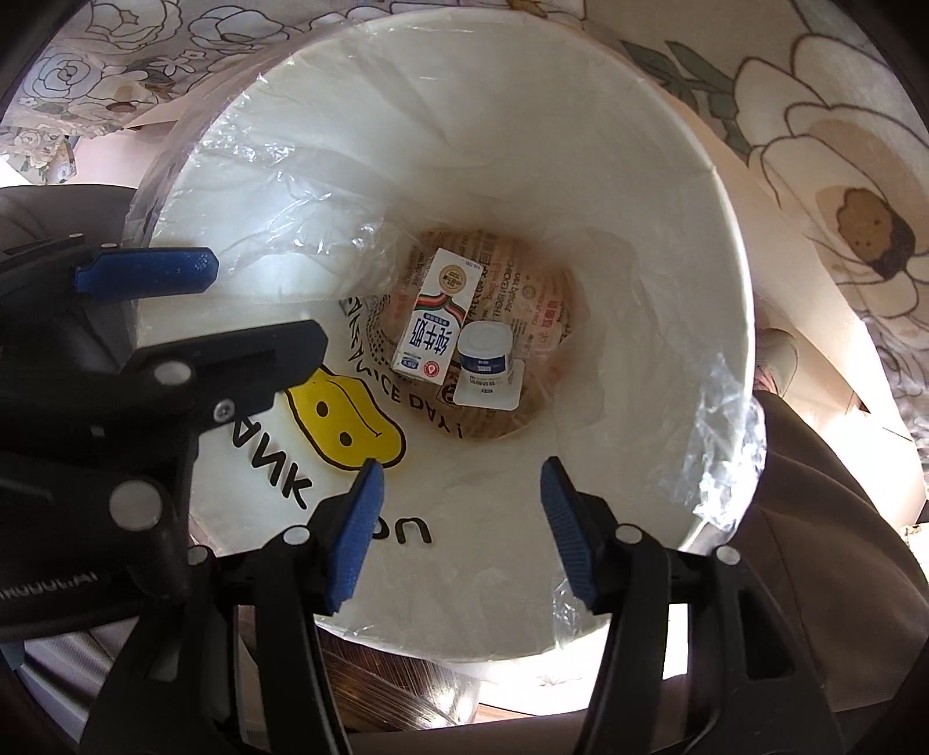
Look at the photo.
depth to the cup - 0.322 m.
the carton - width - 0.049 m.
length (the carton) - 0.128 m.
distance the carton at (434, 327) to the cup at (485, 363) - 0.061 m.
